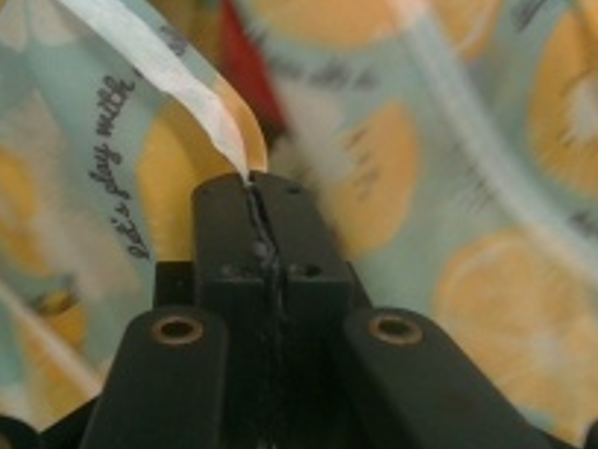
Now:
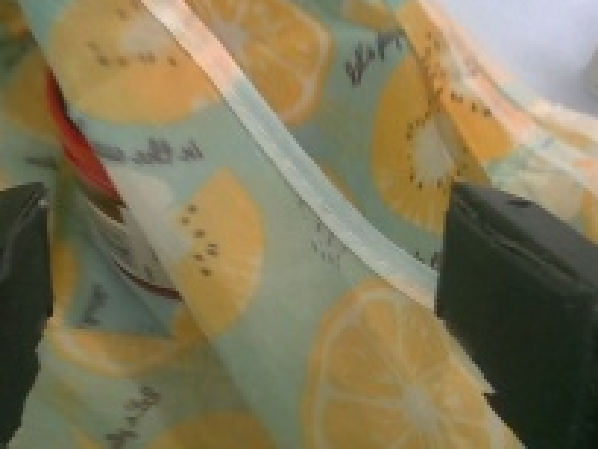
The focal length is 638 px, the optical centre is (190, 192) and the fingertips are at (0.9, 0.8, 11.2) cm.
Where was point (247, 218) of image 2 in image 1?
[408, 151]
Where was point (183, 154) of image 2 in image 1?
[358, 80]
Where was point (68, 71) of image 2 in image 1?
out of view
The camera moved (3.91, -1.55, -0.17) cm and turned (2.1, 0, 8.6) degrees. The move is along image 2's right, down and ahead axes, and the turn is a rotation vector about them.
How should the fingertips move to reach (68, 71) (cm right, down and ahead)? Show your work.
Match in image 1: out of view, so can't triangulate
Depth ≈ 15.6 cm
Right of the camera = (x - centre x) · depth / focal length = (68 - 190) · 15.6 / 638 = -3.0 cm
Down from the camera = (y - centre y) · depth / focal length = (71 - 192) · 15.6 / 638 = -3.0 cm
Offset = (right, down, depth) - fingertips = (-3.0, -3.0, 15.6) - (0.9, 0.8, 11.2) = (-3.9, -3.8, 4.4) cm
Would closing now pinch that exact spot? no
